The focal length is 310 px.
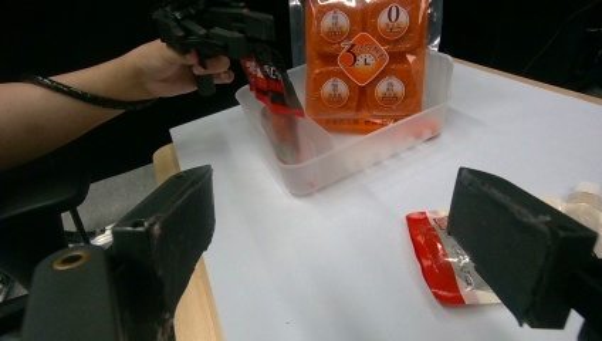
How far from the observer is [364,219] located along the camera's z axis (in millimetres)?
305

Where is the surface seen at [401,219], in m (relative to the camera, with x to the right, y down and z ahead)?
(0.097, 0.048, 0.297)

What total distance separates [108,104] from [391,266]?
15.02 inches

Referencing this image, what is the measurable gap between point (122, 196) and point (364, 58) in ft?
5.018

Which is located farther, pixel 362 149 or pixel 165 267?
pixel 362 149

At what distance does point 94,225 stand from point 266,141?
1403 millimetres

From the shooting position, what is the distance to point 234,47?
0.973 ft

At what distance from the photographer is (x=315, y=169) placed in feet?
1.060

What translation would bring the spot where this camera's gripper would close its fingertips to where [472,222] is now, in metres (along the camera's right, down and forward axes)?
(0.037, 0.007, -0.031)

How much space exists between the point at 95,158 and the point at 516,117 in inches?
59.99

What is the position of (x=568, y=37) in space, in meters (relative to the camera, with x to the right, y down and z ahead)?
(1.052, -0.519, 1.204)

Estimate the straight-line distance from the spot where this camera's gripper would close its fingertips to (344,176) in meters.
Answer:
0.245

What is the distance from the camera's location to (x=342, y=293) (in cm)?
24.9

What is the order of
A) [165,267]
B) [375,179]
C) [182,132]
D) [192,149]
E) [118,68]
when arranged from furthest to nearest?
[182,132], [192,149], [118,68], [375,179], [165,267]

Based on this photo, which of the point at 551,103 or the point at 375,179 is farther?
the point at 551,103

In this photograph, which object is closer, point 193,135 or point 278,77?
point 278,77

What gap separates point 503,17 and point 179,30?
1.463 meters

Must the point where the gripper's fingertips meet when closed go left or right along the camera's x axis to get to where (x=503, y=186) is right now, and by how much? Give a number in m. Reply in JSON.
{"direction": "right", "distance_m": 0.041}

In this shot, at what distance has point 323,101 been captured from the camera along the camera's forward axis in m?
0.404

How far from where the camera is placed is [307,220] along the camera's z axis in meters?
0.318

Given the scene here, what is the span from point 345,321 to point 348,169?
0.165 meters

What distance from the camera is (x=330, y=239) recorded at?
0.293 m

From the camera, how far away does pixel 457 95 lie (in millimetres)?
457

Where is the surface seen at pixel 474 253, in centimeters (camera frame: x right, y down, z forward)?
(4.7, 2.2, 8.2)

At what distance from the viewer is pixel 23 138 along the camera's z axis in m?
0.374

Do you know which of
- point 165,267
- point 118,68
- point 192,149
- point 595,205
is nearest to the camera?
point 165,267

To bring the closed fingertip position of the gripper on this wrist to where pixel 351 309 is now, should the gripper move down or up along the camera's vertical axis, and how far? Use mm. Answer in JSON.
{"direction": "down", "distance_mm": 101}
